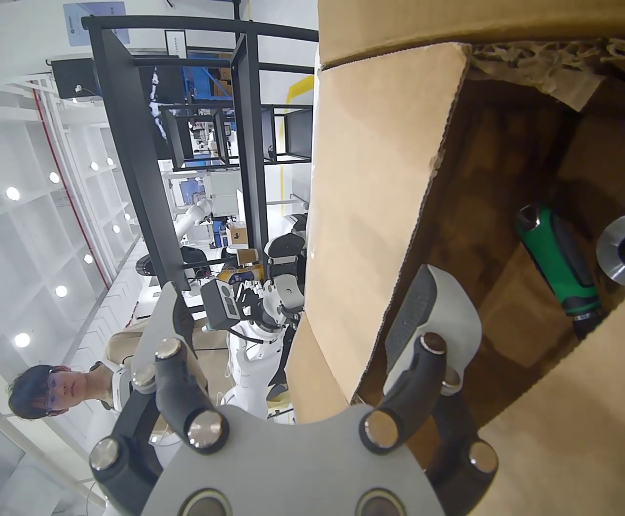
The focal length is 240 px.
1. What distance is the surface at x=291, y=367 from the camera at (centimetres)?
roughly 31.0 cm
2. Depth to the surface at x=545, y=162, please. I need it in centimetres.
roughly 15.5 cm
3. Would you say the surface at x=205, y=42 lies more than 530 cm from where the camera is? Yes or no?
no
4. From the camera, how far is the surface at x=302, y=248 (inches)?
roughly 14.2 in
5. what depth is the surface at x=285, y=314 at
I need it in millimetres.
roughly 343 mm
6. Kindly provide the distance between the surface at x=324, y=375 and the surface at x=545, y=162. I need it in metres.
roughly 0.256 m
